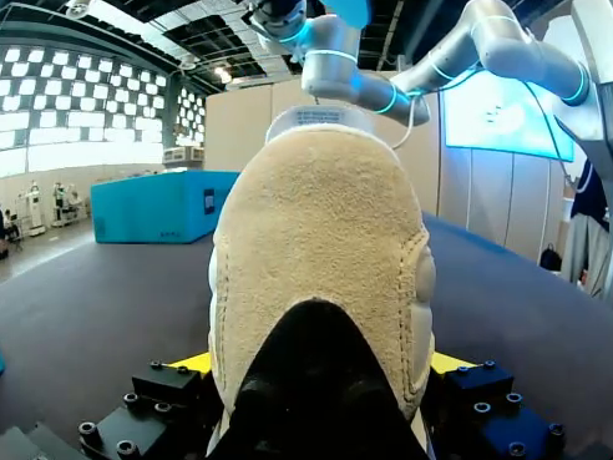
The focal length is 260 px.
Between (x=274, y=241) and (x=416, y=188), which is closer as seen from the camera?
(x=274, y=241)

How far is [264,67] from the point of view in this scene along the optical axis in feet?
18.78

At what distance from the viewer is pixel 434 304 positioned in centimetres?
23.2

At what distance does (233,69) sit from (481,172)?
683.8cm

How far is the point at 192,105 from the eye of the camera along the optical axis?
21.965ft

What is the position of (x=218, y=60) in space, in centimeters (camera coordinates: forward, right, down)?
(572.6, -240.7, -456.3)

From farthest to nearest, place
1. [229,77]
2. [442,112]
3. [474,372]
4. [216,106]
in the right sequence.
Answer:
[229,77]
[216,106]
[442,112]
[474,372]

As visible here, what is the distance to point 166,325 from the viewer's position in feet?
0.65

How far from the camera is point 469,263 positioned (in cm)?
34.8

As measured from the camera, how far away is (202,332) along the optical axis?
0.19 meters

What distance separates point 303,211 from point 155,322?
0.677 ft

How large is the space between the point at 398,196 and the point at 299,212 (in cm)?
3.2

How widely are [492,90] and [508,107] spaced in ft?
0.61

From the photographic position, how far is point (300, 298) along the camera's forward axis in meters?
0.07

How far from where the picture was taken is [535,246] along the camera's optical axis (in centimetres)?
197.7

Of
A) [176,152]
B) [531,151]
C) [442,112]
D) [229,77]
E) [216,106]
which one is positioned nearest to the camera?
[531,151]

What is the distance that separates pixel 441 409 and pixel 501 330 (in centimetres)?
16.3

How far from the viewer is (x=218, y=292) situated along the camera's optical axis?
0.251 feet

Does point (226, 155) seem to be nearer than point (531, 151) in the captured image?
No

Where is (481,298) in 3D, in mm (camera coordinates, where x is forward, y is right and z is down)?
(235, 191, 72)

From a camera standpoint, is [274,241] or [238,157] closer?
[274,241]

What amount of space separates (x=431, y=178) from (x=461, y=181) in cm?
28.7

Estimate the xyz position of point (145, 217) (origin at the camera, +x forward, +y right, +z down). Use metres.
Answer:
(0.472, -0.334, -0.031)
